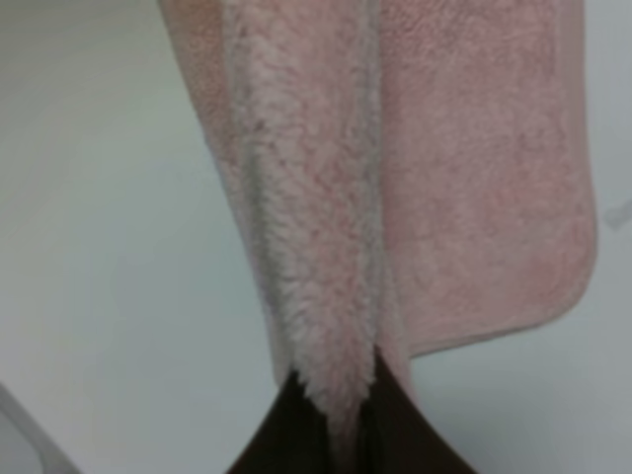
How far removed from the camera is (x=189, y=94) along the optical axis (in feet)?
0.766

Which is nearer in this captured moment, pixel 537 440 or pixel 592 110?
pixel 537 440

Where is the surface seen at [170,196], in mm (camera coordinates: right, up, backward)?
(-61, 18, -248)

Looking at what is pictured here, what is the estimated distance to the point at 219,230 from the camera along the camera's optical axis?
0.829ft

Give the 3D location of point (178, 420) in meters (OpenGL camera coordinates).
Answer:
(-0.063, -0.082, -0.274)

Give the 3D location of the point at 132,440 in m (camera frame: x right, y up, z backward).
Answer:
(-0.030, -0.033, -0.099)

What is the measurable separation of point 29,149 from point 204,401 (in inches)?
5.10

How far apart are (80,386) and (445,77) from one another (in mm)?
200

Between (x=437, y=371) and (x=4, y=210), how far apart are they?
0.195 metres

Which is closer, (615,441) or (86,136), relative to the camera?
(615,441)

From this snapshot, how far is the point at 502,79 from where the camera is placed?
20.8 centimetres

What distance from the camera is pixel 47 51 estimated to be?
230mm

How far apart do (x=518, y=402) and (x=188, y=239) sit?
16.9 centimetres

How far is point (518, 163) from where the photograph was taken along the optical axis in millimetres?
217

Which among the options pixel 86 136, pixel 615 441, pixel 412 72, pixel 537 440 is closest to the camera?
pixel 615 441

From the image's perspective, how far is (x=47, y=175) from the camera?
24.2 centimetres

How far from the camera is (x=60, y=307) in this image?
25.7 centimetres

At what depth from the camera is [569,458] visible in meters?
0.098

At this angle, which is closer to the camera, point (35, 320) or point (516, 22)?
point (516, 22)

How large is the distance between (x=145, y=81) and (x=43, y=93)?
3.9 centimetres

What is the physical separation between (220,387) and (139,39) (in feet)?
0.493

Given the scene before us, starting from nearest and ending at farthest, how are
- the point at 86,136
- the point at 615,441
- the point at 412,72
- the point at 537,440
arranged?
1. the point at 615,441
2. the point at 537,440
3. the point at 412,72
4. the point at 86,136

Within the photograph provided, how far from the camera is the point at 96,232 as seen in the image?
25.0cm
